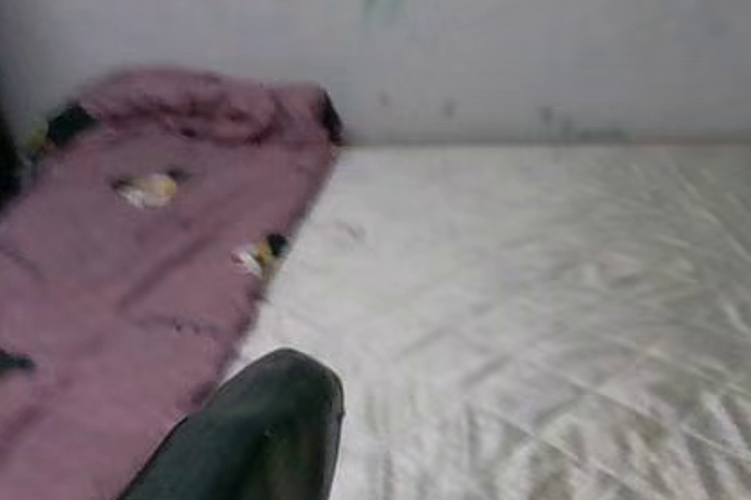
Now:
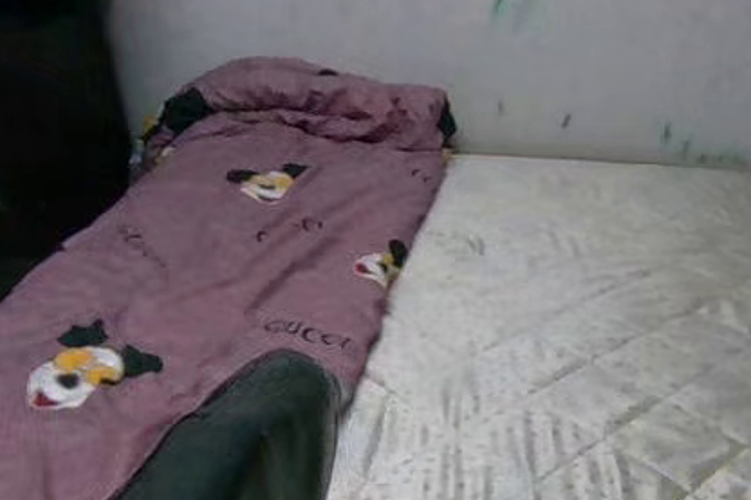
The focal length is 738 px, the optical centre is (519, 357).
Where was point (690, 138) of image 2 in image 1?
[571, 117]
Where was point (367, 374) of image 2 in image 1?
[238, 357]
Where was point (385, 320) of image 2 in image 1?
[260, 307]
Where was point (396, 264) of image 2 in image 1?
[273, 255]
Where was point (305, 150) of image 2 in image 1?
[189, 154]
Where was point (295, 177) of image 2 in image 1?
[178, 181]
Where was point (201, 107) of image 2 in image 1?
[83, 119]
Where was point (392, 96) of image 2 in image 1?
[273, 96]
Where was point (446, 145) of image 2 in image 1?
[333, 140]
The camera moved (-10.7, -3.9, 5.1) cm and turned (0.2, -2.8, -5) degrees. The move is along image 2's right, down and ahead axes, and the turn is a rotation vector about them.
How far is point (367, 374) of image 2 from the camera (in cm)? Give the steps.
Same point in image 1: (238, 357)
Lens distortion: small
Corrected for the turn = (238, 357) rotated by (-0.2, 2.8, 5) degrees = (279, 337)
Disparity in x = 279 − 367 = -88 px
Pixels from centre = 279 − 519 = -240 px
Depth = (focal length × move right − pixels from centre × move ahead) / disparity = (738 × (-10.7) − (-240) × 5.1) / (-88) = (-7896.6 − (-1224)) / (-88) = -6672.6 / (-88) = 75.8 cm
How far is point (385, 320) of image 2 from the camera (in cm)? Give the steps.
Same point in image 1: (260, 307)
Lens distortion: small
Corrected for the turn = (260, 307) rotated by (-0.2, 2.8, 5) degrees = (305, 290)
Disparity in x = 305 − 385 = -80 px
Pixels from centre = 305 − 519 = -214 px
Depth = (focal length × move right − pixels from centre × move ahead) / disparity = (738 × (-10.7) − (-214) × 5.1) / (-80) = (-7896.6 − (-1091.4)) / (-80) = -6805.2 / (-80) = 85.1 cm
